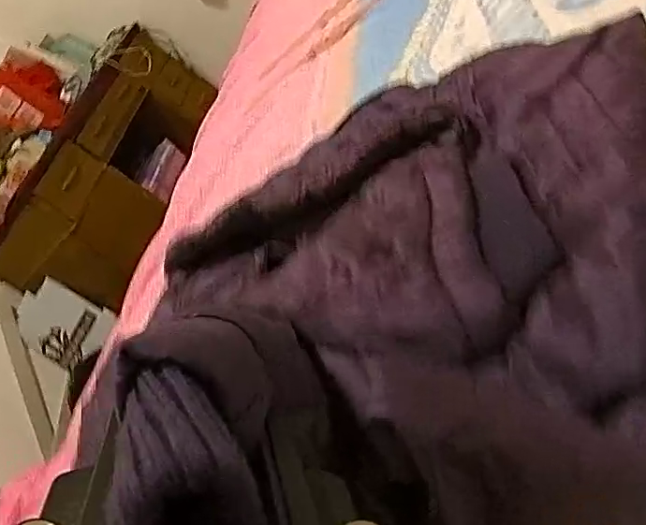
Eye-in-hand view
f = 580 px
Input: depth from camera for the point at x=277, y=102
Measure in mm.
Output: 742 mm
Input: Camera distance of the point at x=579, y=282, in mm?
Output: 214 mm
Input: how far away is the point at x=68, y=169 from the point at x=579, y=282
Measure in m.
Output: 1.800 m
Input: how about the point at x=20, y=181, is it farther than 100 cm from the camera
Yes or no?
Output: Yes
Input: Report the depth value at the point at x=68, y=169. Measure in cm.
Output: 173.0 cm
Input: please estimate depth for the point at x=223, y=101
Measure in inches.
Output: 38.2 in
